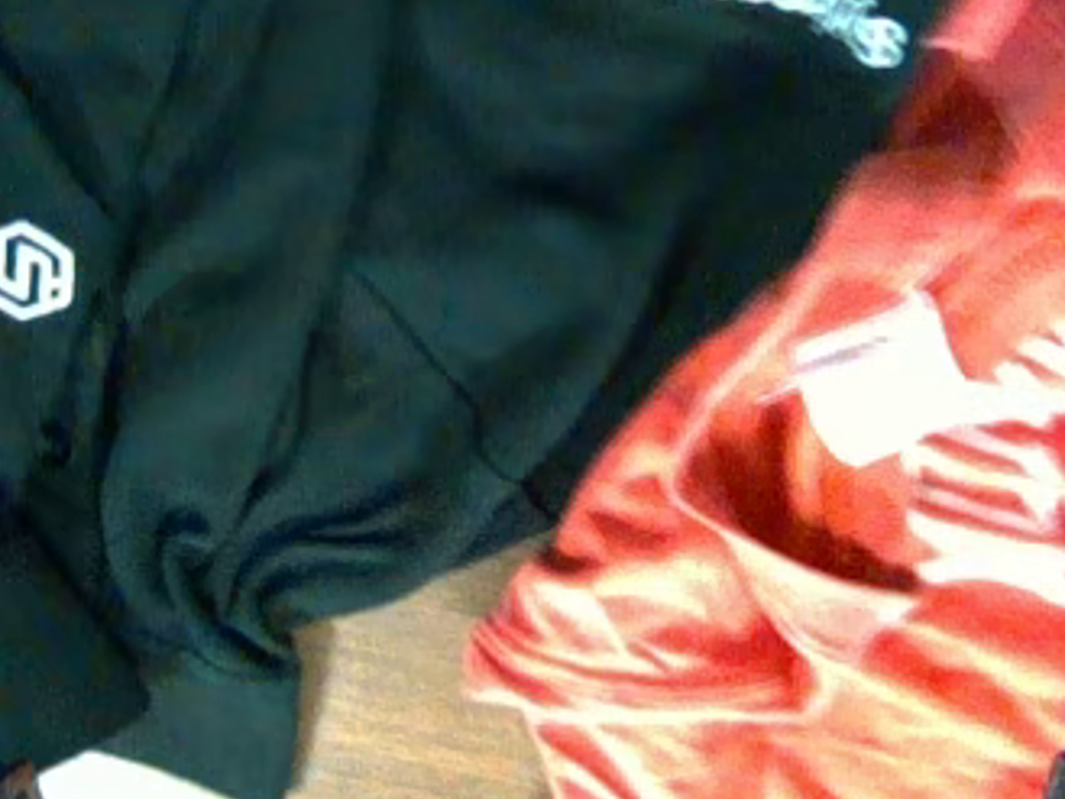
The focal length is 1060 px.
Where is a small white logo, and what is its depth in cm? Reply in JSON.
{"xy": [21, 263], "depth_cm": 24.2}
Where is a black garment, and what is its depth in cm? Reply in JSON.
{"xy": [425, 147], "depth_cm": 23.1}
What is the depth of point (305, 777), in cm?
33.6
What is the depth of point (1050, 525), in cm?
26.8
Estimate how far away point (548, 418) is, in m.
0.256
